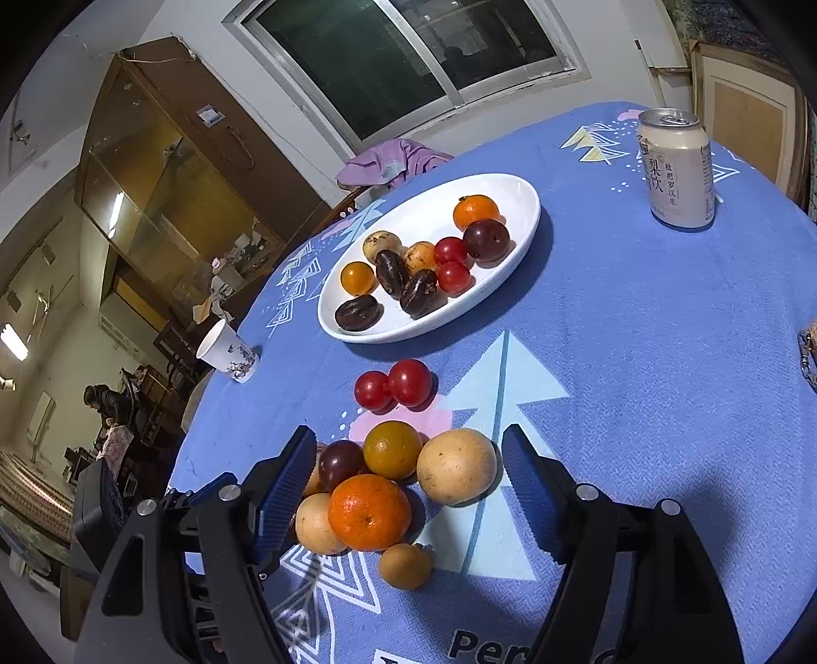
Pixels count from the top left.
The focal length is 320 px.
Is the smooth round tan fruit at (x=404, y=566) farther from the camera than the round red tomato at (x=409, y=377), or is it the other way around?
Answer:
The round red tomato.
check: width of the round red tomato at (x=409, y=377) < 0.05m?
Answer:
Yes.
